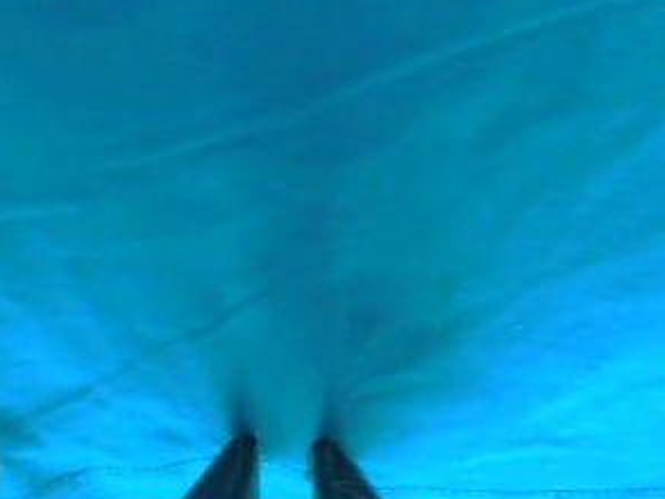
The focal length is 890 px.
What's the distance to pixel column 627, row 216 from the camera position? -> 4.3 inches
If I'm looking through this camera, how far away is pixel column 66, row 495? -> 5.8 inches
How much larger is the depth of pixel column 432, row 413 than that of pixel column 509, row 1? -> 1.9 inches
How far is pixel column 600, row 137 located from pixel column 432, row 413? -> 2.1 inches
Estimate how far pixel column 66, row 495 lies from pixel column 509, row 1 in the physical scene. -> 4.3 inches
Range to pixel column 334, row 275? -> 4.5 inches
